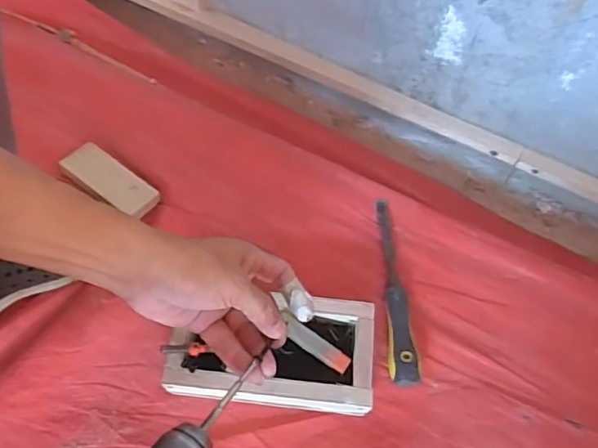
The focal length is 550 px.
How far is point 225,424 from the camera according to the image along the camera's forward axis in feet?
1.899

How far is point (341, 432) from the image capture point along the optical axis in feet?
1.874

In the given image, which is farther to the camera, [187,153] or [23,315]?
[187,153]

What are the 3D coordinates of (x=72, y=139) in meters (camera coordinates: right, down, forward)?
(-0.306, -0.114, 0.740)

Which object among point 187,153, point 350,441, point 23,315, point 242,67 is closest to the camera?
point 350,441

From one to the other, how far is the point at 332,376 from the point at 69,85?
0.548 metres

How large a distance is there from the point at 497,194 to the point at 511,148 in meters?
0.083

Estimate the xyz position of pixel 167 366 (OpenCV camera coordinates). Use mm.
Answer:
(-132, 144, 552)

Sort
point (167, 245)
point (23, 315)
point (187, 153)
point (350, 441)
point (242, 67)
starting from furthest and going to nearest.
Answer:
point (242, 67), point (187, 153), point (23, 315), point (350, 441), point (167, 245)

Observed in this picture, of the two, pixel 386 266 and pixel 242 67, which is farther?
pixel 242 67

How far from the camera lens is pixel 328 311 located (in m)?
0.589

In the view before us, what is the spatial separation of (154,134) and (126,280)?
36.4 centimetres

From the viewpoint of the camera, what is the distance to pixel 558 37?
1.946 ft

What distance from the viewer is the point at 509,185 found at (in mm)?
790

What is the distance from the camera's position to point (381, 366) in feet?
2.010

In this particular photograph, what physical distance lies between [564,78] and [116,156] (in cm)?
55.9

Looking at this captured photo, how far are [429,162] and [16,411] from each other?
62.5cm

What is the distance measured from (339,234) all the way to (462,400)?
0.240m

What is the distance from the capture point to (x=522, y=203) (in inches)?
30.86

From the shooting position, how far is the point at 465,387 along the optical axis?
1.958 feet

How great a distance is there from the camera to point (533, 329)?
628 mm

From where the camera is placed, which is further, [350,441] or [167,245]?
[350,441]

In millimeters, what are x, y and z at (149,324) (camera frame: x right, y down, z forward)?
(-170, 113, 620)
